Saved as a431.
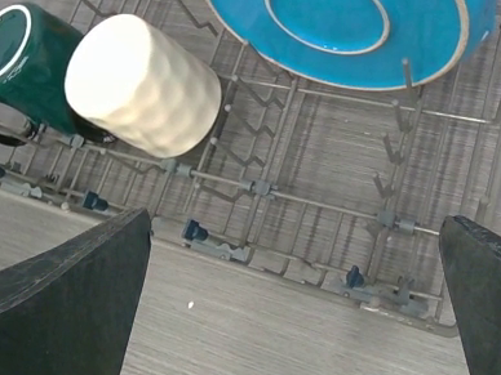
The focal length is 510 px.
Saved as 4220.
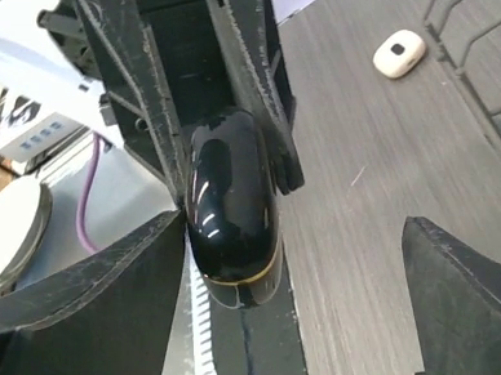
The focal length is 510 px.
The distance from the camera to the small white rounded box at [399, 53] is 50 cm.
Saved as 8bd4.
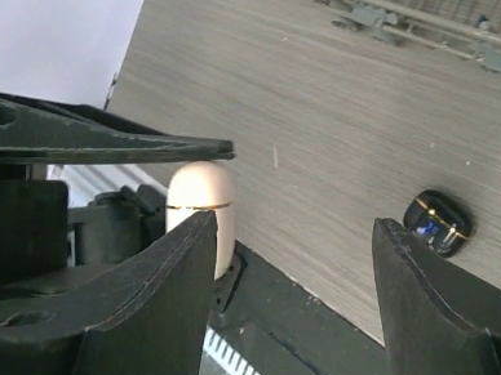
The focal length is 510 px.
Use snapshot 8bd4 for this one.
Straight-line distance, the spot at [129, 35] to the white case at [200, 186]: 60 cm.
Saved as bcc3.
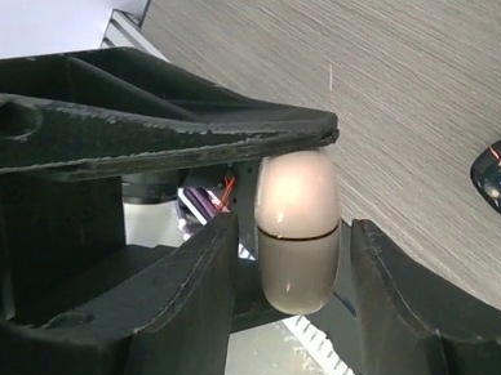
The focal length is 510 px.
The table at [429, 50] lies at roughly 39 cm from the camera.
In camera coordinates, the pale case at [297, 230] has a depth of 12 cm.
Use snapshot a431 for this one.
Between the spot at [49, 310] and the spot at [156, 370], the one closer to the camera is the spot at [49, 310].
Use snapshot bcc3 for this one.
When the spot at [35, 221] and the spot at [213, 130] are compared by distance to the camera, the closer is the spot at [213, 130].
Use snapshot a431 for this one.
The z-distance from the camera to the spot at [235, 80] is 43 cm.
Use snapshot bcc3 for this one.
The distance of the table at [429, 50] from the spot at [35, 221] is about 33 cm.
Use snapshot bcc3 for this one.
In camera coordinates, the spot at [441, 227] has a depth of 39 cm.
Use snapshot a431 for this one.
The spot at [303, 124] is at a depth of 44 cm.
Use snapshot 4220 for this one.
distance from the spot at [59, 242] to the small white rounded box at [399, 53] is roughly 59 cm
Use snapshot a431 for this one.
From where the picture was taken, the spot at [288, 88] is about 42 cm away.
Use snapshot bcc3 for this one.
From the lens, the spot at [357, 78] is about 44 cm away.
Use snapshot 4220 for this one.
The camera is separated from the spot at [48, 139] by 101 cm.
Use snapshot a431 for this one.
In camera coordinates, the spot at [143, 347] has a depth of 44 cm.
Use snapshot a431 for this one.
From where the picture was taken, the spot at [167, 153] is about 41 cm away.
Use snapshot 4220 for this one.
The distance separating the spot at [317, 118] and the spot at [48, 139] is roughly 64 cm.
